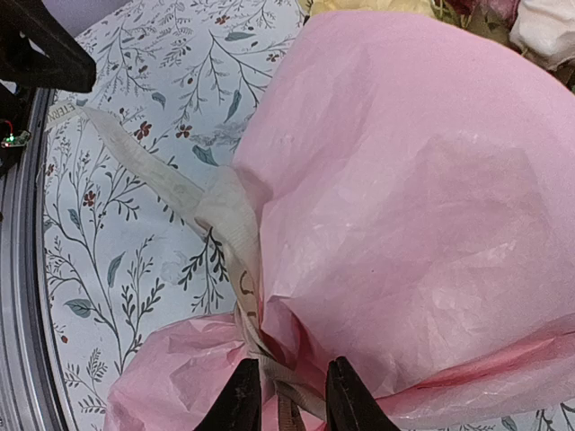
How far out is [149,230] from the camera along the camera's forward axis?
205 mm

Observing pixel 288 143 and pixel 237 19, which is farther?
pixel 237 19

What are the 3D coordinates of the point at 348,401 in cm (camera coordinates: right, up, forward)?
(1.5, -4.6, 6.4)

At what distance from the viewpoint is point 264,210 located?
10.1 cm

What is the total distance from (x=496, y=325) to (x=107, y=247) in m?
0.24

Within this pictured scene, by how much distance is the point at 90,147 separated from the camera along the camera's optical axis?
0.25 m

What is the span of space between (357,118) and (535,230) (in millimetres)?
63

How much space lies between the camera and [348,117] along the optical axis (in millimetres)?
93

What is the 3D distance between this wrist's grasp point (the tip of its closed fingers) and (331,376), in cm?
2.0

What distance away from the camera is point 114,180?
0.753ft

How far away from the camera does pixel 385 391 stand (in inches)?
3.47

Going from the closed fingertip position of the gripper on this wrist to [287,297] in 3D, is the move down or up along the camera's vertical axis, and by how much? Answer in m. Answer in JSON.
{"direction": "up", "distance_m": 0.028}

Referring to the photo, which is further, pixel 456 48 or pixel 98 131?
pixel 98 131

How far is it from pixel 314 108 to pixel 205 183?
125mm

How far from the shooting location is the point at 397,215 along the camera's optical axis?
0.08 meters

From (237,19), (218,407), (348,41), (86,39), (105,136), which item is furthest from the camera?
(86,39)

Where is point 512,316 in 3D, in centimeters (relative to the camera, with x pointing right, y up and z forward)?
(6.3, -2.9, 6.7)

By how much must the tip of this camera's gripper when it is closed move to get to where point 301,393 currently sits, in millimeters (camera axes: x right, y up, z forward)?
(3, -11, 2)

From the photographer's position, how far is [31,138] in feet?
0.95

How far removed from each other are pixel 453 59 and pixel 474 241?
0.197ft

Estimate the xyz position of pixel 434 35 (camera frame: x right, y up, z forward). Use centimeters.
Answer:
(5.3, 6.5, 9.0)

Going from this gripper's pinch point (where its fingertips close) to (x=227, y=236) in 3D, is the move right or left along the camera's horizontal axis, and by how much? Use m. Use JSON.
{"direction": "left", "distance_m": 0.023}

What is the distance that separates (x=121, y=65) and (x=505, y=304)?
0.41 m

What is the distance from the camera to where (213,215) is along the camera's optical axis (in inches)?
4.47

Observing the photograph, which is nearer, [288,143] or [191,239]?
[288,143]

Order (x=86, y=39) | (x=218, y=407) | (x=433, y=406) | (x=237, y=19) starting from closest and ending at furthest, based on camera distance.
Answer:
(x=218, y=407), (x=433, y=406), (x=237, y=19), (x=86, y=39)

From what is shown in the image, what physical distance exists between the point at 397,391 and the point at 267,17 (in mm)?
337
